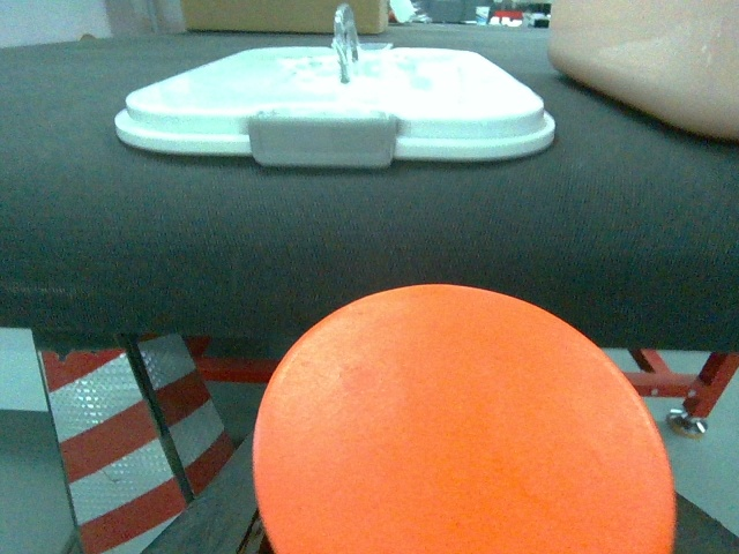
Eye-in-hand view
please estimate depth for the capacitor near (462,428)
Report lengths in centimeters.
The z-distance from the camera to the capacitor near (462,428) is 6.0cm.
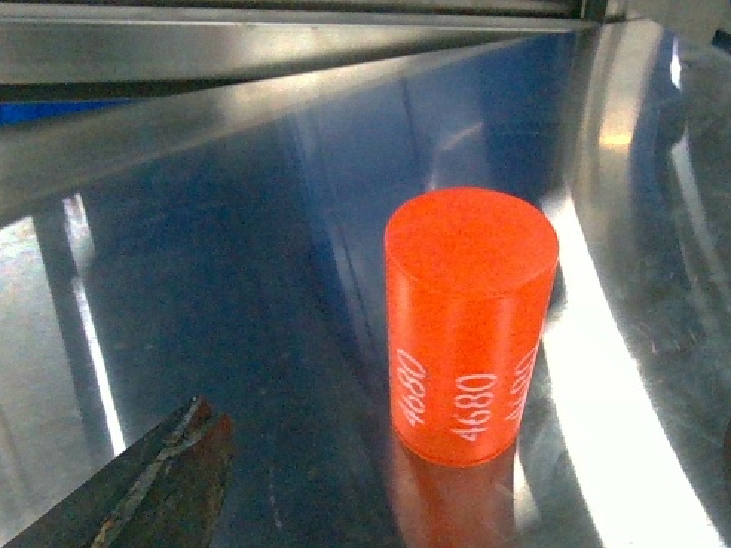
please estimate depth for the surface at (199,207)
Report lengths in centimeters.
The z-distance from the camera to the surface at (199,207) is 33.8cm.
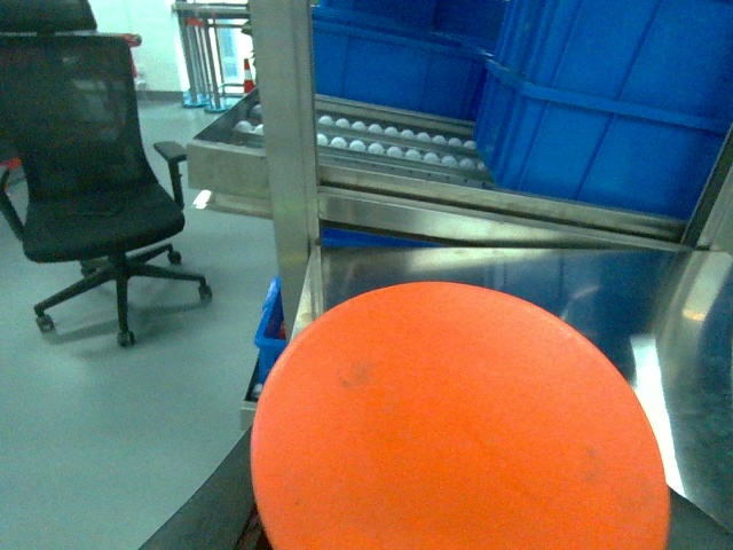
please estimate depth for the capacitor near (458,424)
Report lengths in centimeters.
The z-distance from the camera to the capacitor near (458,424) is 6.3cm.
